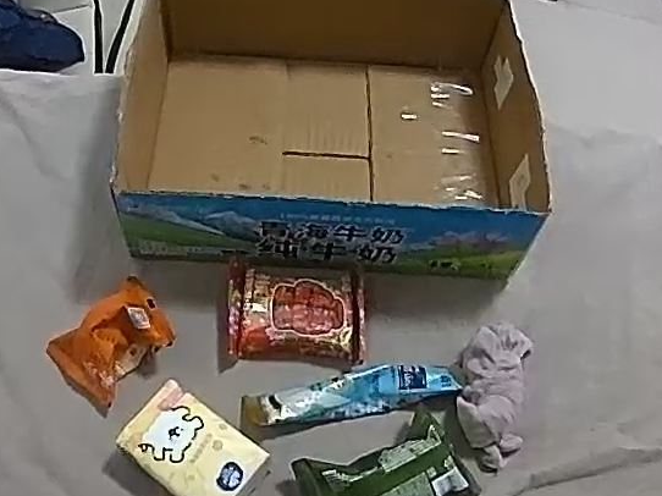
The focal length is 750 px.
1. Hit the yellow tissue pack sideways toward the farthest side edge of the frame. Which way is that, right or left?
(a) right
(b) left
a
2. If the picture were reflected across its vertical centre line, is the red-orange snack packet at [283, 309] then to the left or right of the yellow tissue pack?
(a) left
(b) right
a
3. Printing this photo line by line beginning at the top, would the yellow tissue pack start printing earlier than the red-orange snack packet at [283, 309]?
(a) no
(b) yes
a
